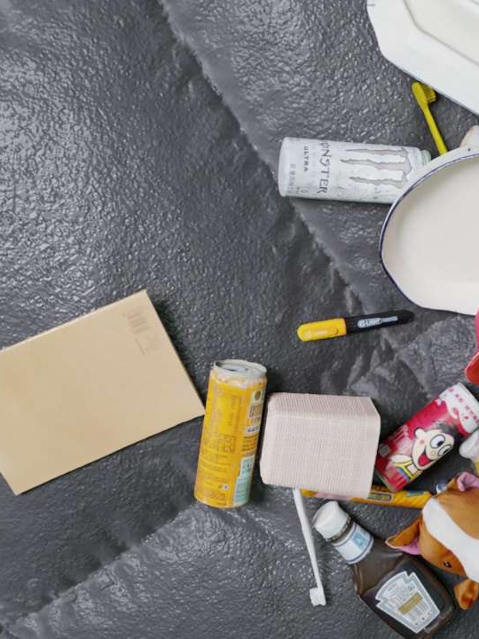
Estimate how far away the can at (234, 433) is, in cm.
84.1
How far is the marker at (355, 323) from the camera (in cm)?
86.5
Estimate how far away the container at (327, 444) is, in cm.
84.7
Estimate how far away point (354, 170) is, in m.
0.779
